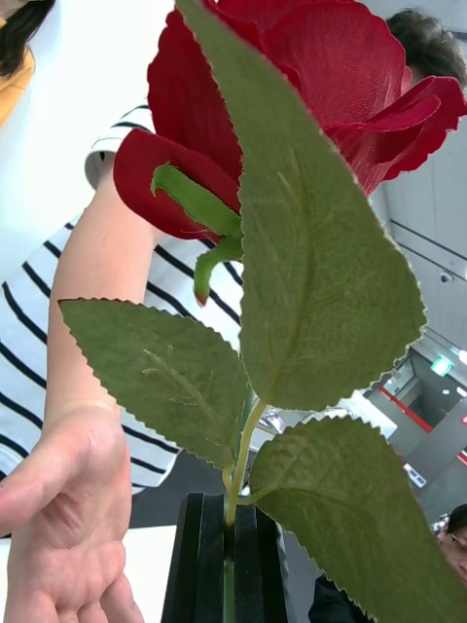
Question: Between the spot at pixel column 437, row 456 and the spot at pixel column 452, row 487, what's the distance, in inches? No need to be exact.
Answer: Close to 15 inches.

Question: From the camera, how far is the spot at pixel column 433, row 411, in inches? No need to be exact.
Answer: It's 195 inches away.

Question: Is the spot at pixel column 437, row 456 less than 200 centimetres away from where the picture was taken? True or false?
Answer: false

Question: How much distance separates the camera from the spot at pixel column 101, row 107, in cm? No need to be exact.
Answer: Close to 156 centimetres.

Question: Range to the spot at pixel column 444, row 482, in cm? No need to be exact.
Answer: Maybe 465 centimetres.

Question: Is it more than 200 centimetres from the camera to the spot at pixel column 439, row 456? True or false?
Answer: true

